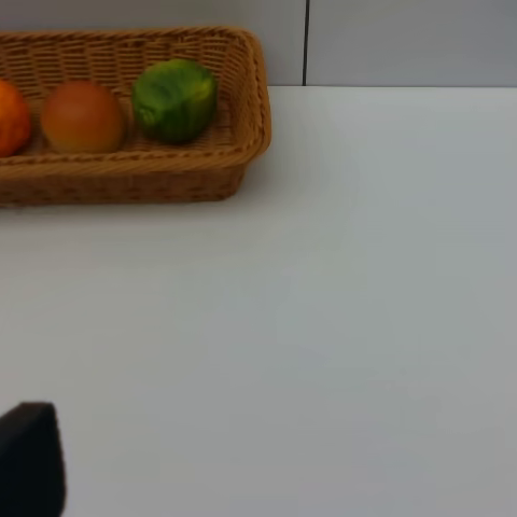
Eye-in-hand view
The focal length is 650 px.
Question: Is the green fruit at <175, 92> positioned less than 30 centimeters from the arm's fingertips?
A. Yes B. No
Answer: B.

